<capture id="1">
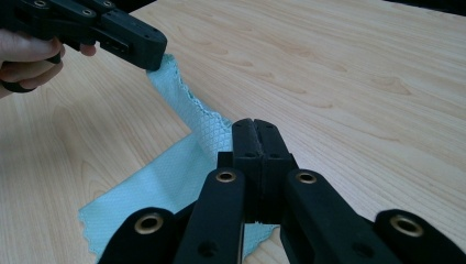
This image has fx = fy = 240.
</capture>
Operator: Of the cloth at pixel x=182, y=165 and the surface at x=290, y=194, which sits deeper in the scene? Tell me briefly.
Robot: The cloth at pixel x=182, y=165 is more distant.
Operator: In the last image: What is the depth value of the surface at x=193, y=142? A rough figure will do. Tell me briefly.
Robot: About 238mm.
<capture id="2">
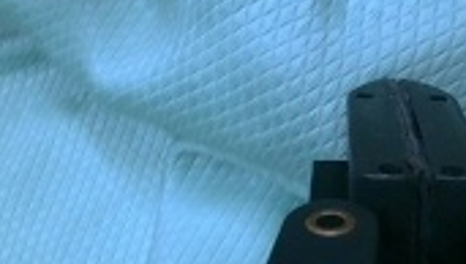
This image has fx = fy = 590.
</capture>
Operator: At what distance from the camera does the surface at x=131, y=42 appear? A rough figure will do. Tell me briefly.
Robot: Depth: 117mm.
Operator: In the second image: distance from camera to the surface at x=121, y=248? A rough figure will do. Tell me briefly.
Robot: 144mm from the camera.
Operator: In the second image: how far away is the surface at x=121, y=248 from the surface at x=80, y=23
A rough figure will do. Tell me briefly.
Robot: Looks like 52mm.
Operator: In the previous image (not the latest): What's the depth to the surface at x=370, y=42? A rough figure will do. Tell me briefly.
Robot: About 301mm from the camera.
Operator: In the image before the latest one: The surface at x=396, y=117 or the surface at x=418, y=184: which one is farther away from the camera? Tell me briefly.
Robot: The surface at x=396, y=117 is further.
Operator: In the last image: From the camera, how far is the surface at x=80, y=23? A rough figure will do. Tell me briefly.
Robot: It's about 130mm away.
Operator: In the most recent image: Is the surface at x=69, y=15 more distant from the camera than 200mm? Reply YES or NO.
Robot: NO
